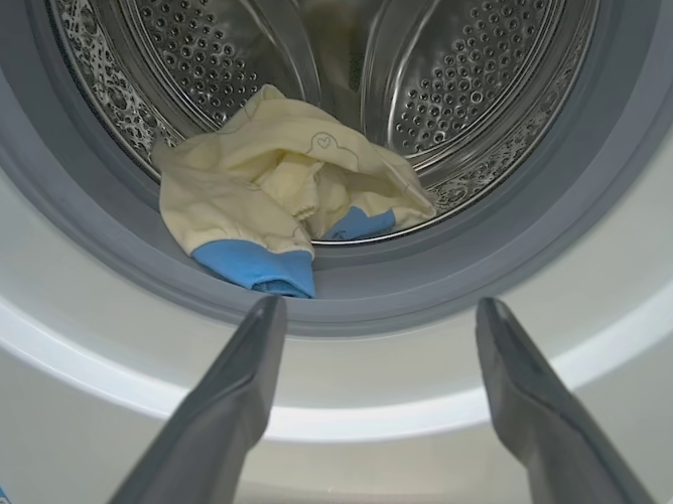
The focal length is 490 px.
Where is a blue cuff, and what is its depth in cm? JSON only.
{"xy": [265, 271], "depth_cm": 28.7}
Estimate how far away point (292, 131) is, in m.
0.362
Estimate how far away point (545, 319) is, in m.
0.290
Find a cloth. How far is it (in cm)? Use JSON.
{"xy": [279, 183], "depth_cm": 36.7}
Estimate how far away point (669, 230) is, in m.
0.255
